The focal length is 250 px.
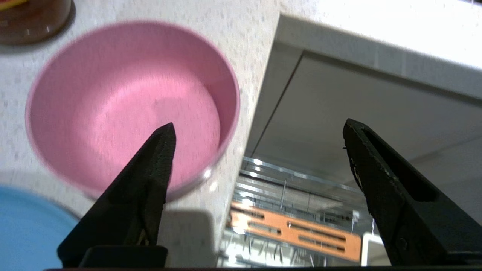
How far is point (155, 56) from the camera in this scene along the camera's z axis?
193 mm

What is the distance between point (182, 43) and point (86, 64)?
0.224 feet

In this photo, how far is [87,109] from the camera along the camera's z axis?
0.18 metres

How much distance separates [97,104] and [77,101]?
1.6 cm

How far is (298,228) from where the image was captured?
0.42 metres

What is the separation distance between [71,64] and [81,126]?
42 millimetres

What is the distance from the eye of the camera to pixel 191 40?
0.18 m

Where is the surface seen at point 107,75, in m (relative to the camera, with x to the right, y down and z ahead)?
(-0.102, -0.049, 0.187)

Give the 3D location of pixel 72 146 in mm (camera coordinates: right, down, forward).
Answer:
(-114, 5, 164)

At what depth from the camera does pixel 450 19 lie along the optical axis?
0.839ft

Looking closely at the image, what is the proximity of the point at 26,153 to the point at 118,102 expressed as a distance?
0.08 meters

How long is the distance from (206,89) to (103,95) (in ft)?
0.26

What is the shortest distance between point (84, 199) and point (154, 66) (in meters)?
0.12

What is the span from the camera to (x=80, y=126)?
175mm

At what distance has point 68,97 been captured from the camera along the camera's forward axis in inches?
6.51

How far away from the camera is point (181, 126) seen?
0.20 m

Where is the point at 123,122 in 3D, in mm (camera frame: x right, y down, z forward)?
(-93, -12, 193)

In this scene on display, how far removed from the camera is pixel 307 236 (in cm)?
42.3
